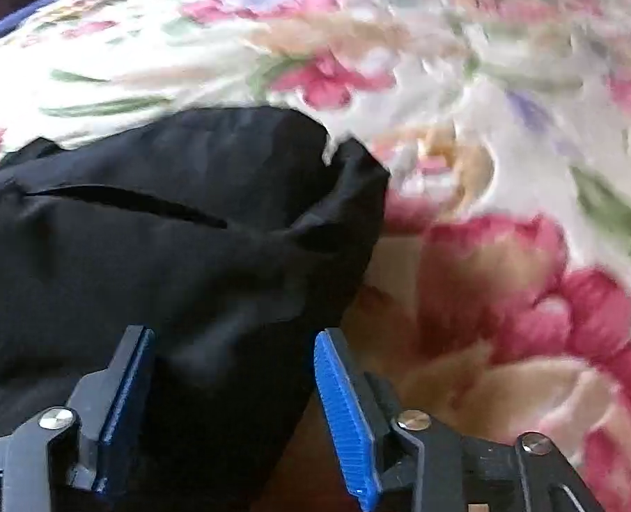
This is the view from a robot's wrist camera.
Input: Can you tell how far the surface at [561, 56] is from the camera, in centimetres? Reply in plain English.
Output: From the viewpoint of this photo, the surface at [561, 56] is 42.2 cm away.
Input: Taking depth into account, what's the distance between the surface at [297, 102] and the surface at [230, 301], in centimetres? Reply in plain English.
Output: The segment joining the surface at [297, 102] and the surface at [230, 301] has a length of 23.2 cm.
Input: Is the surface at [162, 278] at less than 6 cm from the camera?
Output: No
